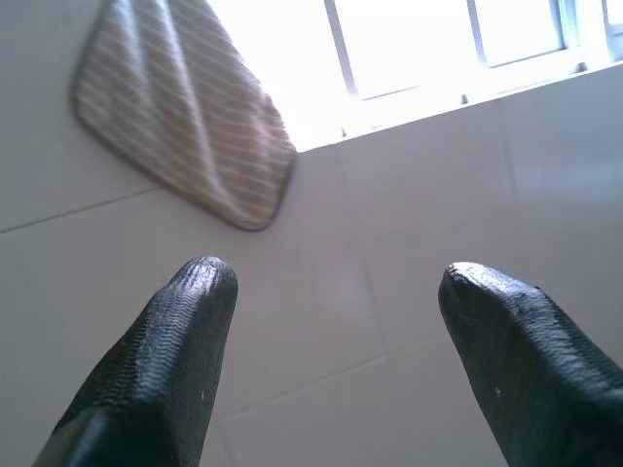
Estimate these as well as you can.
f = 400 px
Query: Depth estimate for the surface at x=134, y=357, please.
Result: 6.1 centimeters or so.
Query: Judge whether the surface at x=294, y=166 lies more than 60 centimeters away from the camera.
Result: No
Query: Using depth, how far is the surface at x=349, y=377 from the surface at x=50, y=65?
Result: Straight line: 41.5 centimeters.
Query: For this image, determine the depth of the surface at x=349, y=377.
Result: About 43.9 centimeters from the camera.
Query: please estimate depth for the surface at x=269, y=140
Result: It's roughly 38.3 centimeters from the lens.
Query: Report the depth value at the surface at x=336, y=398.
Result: That's 43.9 centimeters.
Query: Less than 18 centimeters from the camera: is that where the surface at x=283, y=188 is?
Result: No
